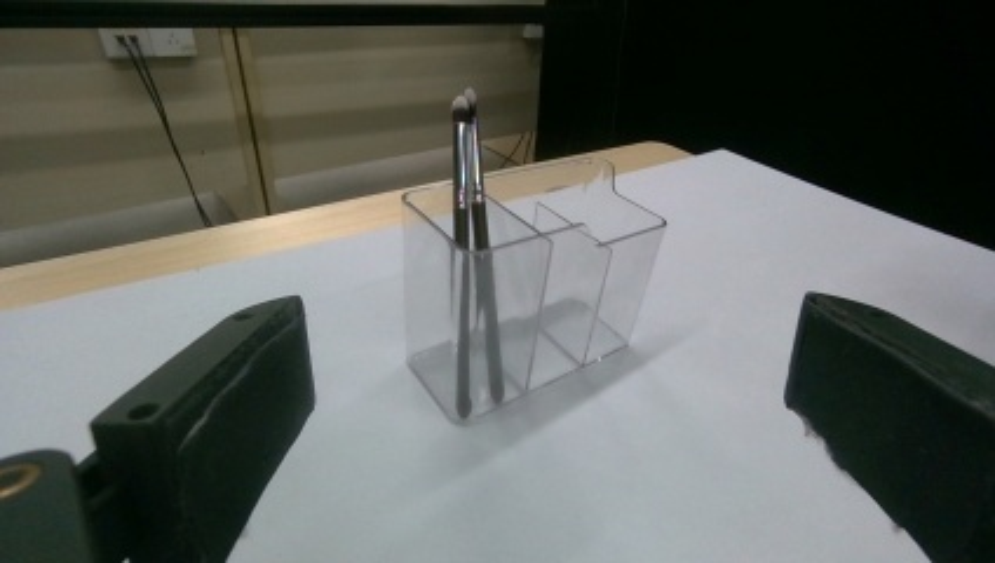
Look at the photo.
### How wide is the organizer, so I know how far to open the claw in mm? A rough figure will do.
133

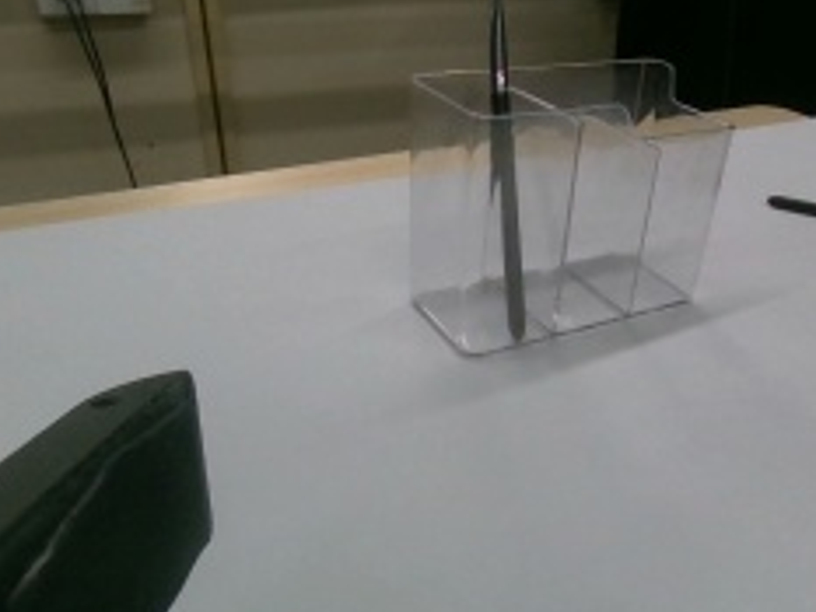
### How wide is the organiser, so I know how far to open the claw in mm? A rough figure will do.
132

